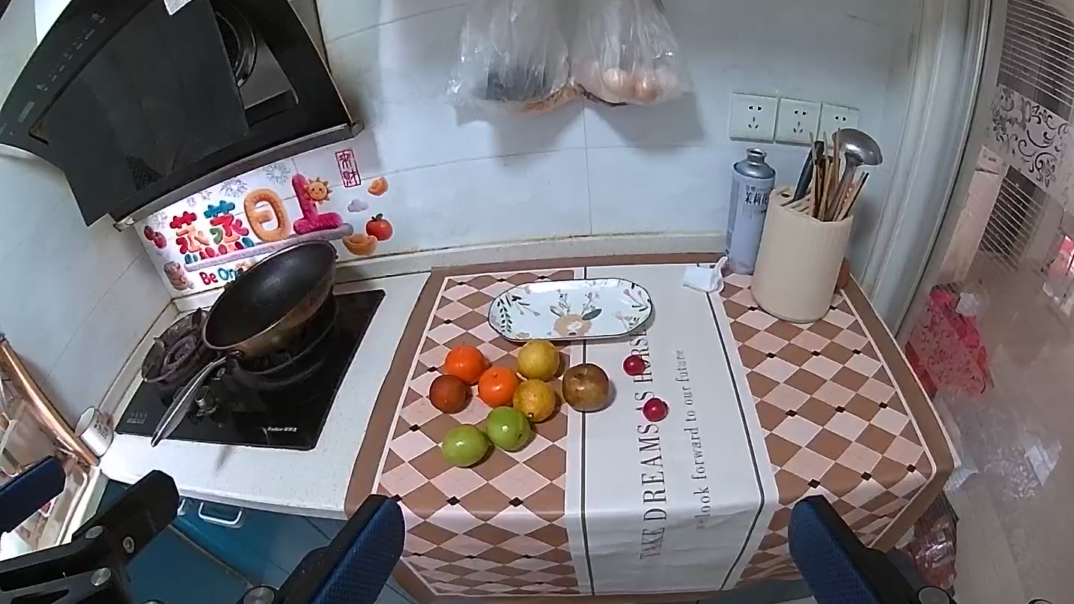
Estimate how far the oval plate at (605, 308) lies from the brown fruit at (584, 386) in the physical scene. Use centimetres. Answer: 22.4 centimetres
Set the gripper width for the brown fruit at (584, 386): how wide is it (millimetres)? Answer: 65 millimetres
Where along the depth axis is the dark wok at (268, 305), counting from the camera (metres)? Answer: 0.766 metres
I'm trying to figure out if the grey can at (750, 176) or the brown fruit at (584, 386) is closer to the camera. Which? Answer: the brown fruit
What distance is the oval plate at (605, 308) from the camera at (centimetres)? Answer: 80.1 centimetres
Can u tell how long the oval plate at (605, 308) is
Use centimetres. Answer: 28.0 centimetres
